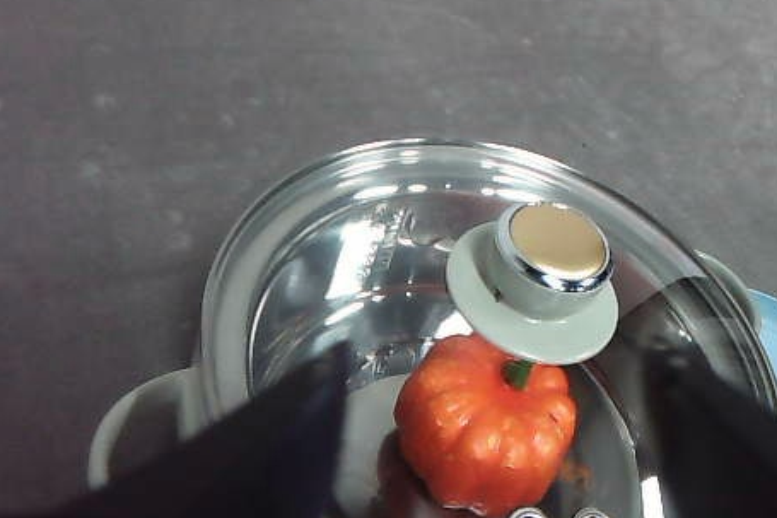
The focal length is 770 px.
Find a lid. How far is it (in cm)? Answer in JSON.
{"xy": [366, 259], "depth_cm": 37.3}
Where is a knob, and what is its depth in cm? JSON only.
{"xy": [542, 272], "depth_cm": 27.2}
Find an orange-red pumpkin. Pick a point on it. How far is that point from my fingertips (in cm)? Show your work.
Where the fingertips would meet: pixel (499, 364), depth ≈ 13.3 cm
Orange-red pumpkin: pixel (484, 421), depth ≈ 32.2 cm
Forward = object depth - fingertip depth = 32.2 - 13.3 = 18.9 cm
Right of the fingertips ≈ -0.6 cm
Down from the fingertips ≈ 6.2 cm
Total distance = √(forward² + right² + down²) = √(18.9² + (-0.6)² + 6.2²) = 19.9 cm
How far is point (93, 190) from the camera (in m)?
0.486
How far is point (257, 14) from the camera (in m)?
0.679
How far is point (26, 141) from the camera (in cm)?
50.0
